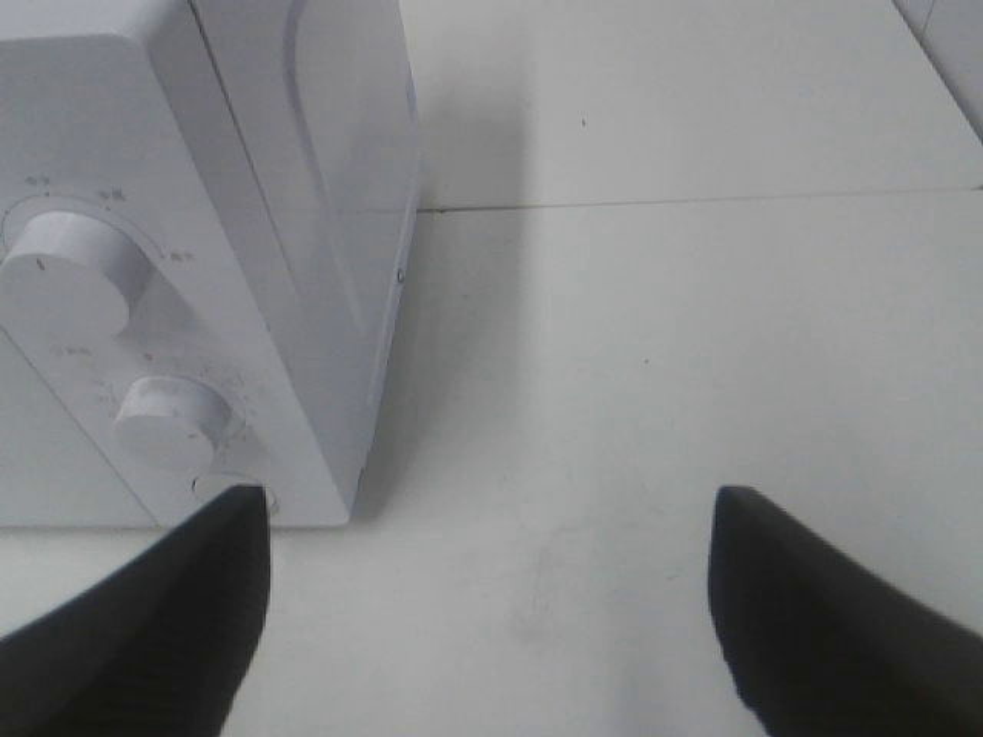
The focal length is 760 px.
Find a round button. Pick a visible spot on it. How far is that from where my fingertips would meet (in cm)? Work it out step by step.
Where the fingertips would meet: pixel (493, 538), depth ≈ 12.0 cm
Round button: pixel (172, 421), depth ≈ 27.6 cm
Forward = object depth - fingertip depth = 27.6 - 12.0 = 15.6 cm
Right of the fingertips ≈ -11.4 cm
Down from the fingertips ≈ -0.2 cm
Total distance = √(forward² + right² + down²) = √(15.6² + (-11.4)² + (-0.2)²) = 19.3 cm
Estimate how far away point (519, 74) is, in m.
0.66
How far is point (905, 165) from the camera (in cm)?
53.5
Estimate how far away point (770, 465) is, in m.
0.38
